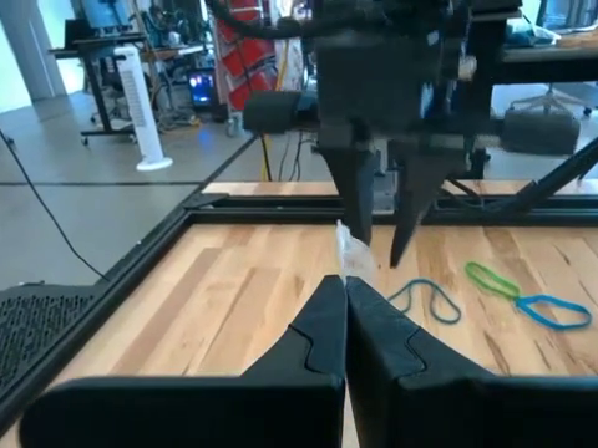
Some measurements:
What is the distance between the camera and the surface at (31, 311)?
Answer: 2.5 feet
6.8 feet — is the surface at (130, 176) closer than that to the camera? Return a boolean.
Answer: false
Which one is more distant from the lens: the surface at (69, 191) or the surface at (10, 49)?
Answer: the surface at (10, 49)
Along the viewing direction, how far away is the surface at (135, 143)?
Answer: 13.8 feet
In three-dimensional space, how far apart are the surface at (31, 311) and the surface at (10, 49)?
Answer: 17.6 feet
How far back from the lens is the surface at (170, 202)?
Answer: 9.0 feet
